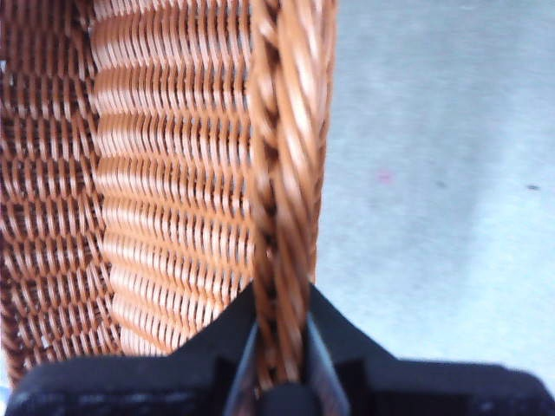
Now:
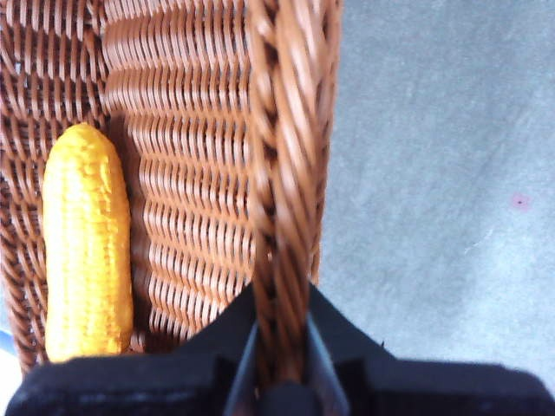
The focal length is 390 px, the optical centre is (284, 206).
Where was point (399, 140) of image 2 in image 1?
hidden
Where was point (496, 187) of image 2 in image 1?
[361, 168]
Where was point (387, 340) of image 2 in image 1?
hidden
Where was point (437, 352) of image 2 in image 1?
hidden
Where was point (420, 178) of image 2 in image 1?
hidden
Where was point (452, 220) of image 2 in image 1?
[333, 206]
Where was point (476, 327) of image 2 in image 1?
[377, 298]
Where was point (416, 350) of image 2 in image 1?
hidden
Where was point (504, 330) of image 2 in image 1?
[401, 296]
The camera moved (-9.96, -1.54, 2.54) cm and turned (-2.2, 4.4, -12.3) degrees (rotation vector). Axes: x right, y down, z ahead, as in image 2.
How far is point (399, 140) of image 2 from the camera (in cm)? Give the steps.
Same point in image 1: hidden, so can't triangulate
Estimated depth ≈ 27.3 cm
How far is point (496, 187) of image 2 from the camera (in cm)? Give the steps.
Same point in image 1: (361, 168)
Lens distortion: small
Corrected for the turn = (361, 168) rotated by (2.2, -4.4, 12.3) degrees = (339, 167)
Parallax in x = 339 - 496 = -157 px
Pixels from centre = 339 - 284 = 55 px
Depth = (focal length * move right - pixels from centre * move ahead) / parallax = (390 * (-9.96) - 55 * 2.54) / (-157) = (-3884.4 - 139.7) / (-157) = -4024.1 / (-157) = 25.6 cm
